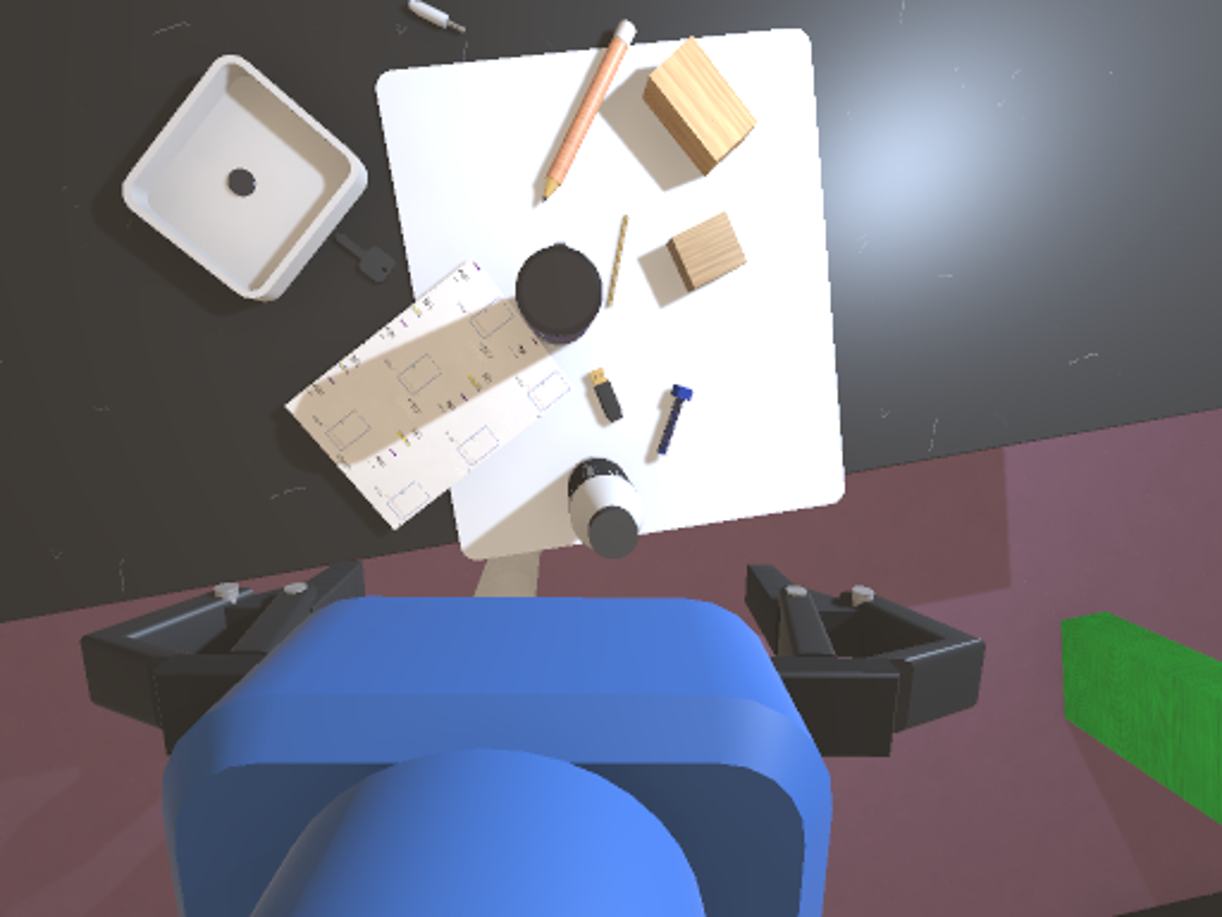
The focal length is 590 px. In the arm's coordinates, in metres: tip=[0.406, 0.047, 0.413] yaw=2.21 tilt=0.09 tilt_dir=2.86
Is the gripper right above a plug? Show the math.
Plug: at (607, 395)
Where the gripper would land: (558, 437)
Gap right in the image ~ 0.041 m
Gap up in the image ~ 0.037 m
Image right, in the arm's axes = (cos(yaw), sin(yaw)) = (cos(2.21), sin(2.21)) = (-0.597, 0.803)
Image up, in the arm's axes = (-sin(yaw), cos(yaw)) = (-0.803, -0.597)
Move = gap right * image right + gap up * image up = 0.041 * (-0.597, 0.803) + 0.037 * (-0.803, -0.597) = (-0.054, 0.011) m
Goal = tip + move = (0.406, 0.047) + (-0.054, 0.011) = (0.352, 0.058) m
Distance to move = sqrt((-0.054)**2 + 0.011**2) = 0.055 m
Lined up (within 0.02 m)? 0.055 >= 0.02, so no
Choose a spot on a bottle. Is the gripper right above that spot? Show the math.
Bottle: at (605, 495)
Where the gripper would land: (558, 437)
Gap right in the image ~ 0.030 m
Gap up in the image ~ -0.022 m
Image right, in the arm's axes = (cos(yaw), sin(yaw)) = (cos(2.21), sin(2.21)) = (-0.597, 0.803)
Image up, in the arm's axes = (-sin(yaw), cos(yaw)) = (-0.803, -0.597)
Move = gap right * image right + gap up * image up = 0.030 * (-0.597, 0.803) + (-0.022) * (-0.803, -0.597) = (0.000, 0.037) m
Goal = tip + move = (0.406, 0.047) + (0.000, 0.037) = (0.406, 0.084) m
Distance to move = sqrt(0.000**2 + 0.037**2) = 0.037 m
Lined up (within 0.02 m)? 0.037 >= 0.02, so no
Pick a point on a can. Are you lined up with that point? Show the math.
Can: at (559, 294)
Where the gripper would land: (558, 437)
Gap right in the image ~ 0.002 m
Gap up in the image ~ 0.101 m
Image right, in the arm's axes = (cos(yaw), sin(yaw)) = (cos(2.21), sin(2.21)) = (-0.597, 0.803)
Image up, in the arm's axes = (-sin(yaw), cos(yaw)) = (-0.803, -0.597)
Move = gap right * image right + gap up * image up = 0.002 * (-0.597, 0.803) + 0.101 * (-0.803, -0.597) = (-0.082, -0.059) m
Goal = tip + move = (0.406, 0.047) + (-0.082, -0.059) = (0.324, -0.012) m
Distance to move = sqrt((-0.082)**2 + (-0.059)**2) = 0.101 m
Lined up (within 0.02 m)? 0.101 >= 0.02, so no
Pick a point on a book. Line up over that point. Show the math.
Book: at (433, 395)
Where the gripper would land: (558, 437)
Gap right in the image ~ -0.100 m
Gap up in the image ~ 0.036 m
Image right, in the arm's axes = (cos(yaw), sin(yaw)) = (cos(2.21), sin(2.21)) = (-0.597, 0.803)
Image up, in the arm's axes = (-sin(yaw), cos(yaw)) = (-0.803, -0.597)
Move = gap right * image right + gap up * image up = -0.100 * (-0.597, 0.803) + 0.036 * (-0.803, -0.597) = (0.031, -0.102) m
Goal = tip + move = (0.406, 0.047) + (0.031, -0.102) = (0.437, -0.055) m
Distance to move = sqrt(0.031**2 + (-0.102)**2) = 0.107 m
Lined up before moving (within 0.02 m)? 0.107 >= 0.02, so no
